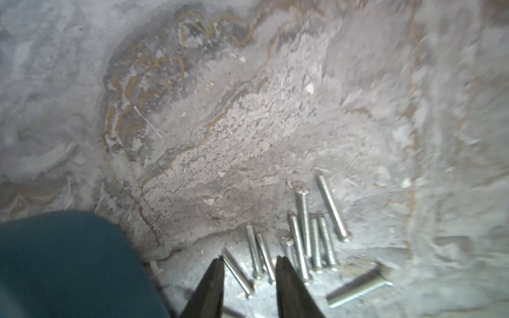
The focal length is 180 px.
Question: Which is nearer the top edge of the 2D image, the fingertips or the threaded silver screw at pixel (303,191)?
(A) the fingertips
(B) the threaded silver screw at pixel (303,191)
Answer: B

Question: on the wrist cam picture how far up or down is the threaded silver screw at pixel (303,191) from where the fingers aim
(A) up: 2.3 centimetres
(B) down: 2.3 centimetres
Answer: A

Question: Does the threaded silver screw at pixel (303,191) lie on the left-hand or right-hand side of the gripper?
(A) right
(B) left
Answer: A

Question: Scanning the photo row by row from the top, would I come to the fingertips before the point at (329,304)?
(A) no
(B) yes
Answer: B

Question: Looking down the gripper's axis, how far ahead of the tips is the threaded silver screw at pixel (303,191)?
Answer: 2.9 centimetres

